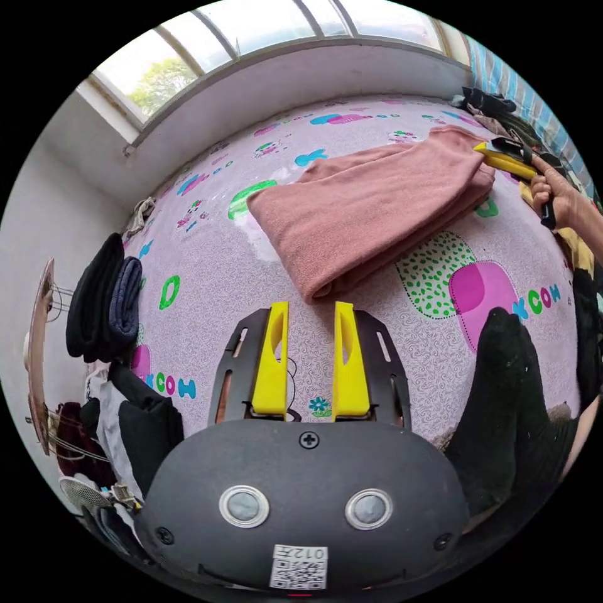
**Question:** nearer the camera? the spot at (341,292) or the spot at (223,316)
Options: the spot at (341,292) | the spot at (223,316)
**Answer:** the spot at (341,292)

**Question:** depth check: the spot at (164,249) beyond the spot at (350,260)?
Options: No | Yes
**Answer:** Yes

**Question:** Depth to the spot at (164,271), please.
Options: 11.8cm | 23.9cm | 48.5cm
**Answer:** 48.5cm

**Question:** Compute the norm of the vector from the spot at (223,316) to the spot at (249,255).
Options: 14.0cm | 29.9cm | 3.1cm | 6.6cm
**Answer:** 14.0cm

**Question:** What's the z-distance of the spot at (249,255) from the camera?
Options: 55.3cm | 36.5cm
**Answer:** 36.5cm

